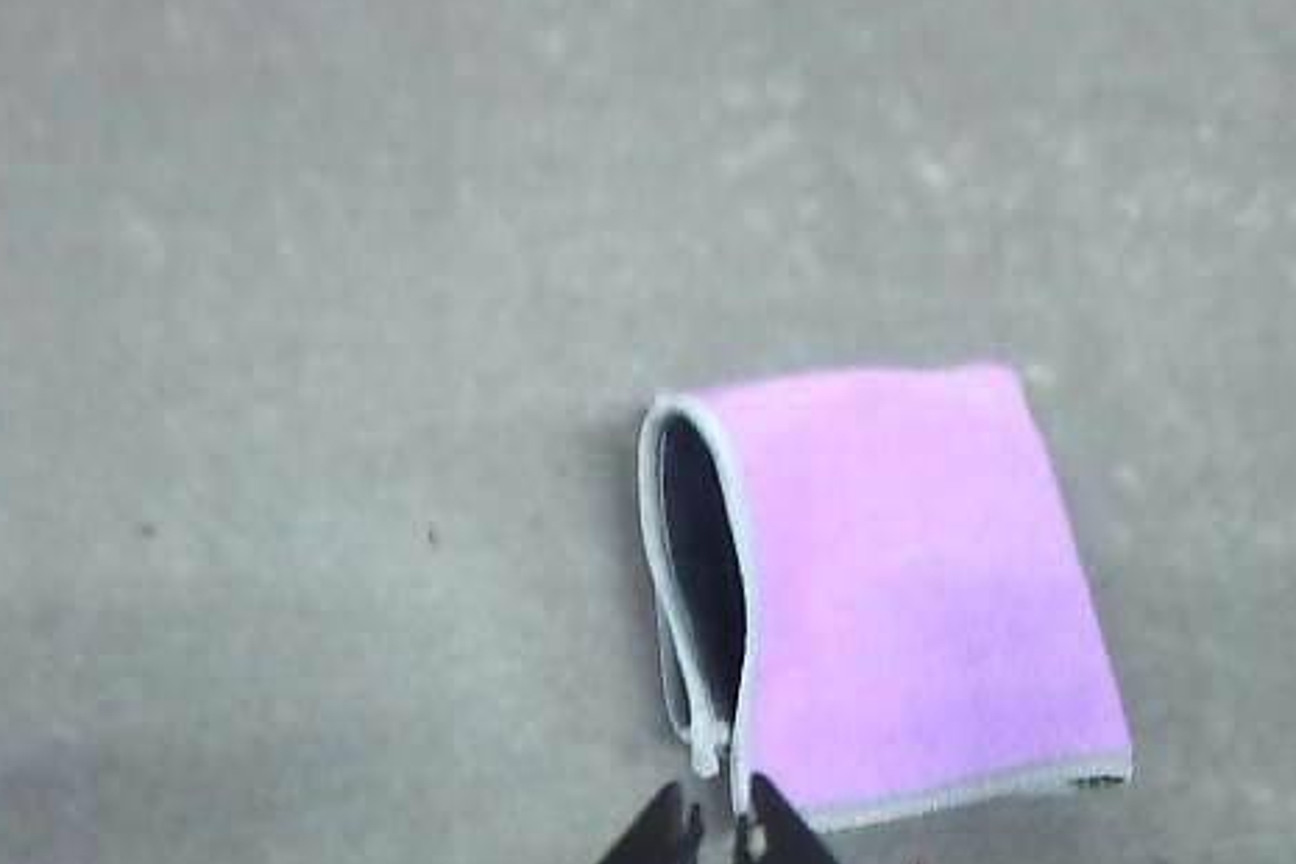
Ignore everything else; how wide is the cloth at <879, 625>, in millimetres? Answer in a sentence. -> Edge to edge, the cloth at <879, 625> spans 118 mm.
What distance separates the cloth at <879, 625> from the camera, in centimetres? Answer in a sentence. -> The estimated depth of the cloth at <879, 625> from the camera is 33.3 cm.
